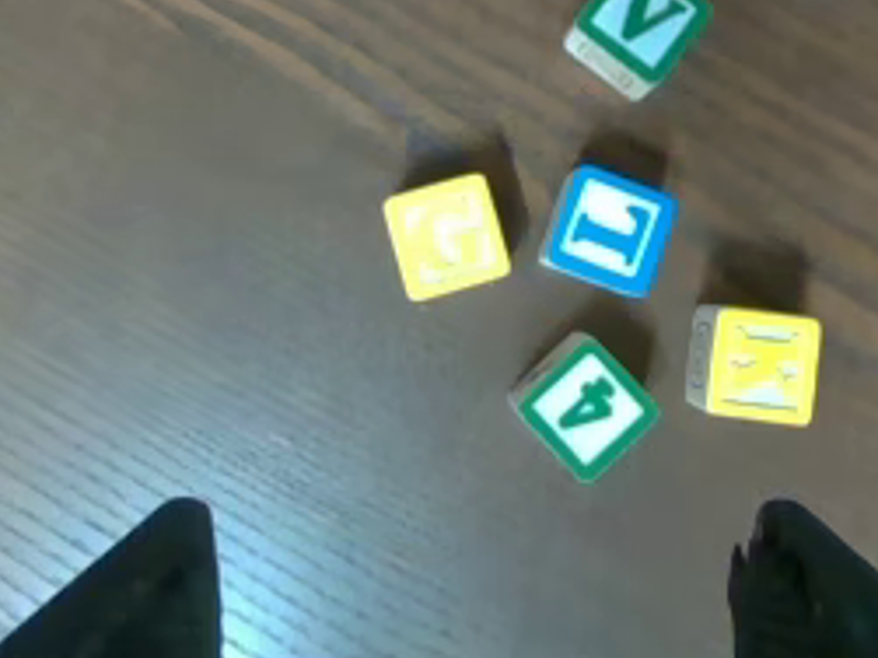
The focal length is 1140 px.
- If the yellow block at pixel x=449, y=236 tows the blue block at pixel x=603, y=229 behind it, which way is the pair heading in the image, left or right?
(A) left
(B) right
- A
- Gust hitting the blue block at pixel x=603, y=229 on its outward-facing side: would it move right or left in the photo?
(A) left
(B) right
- A
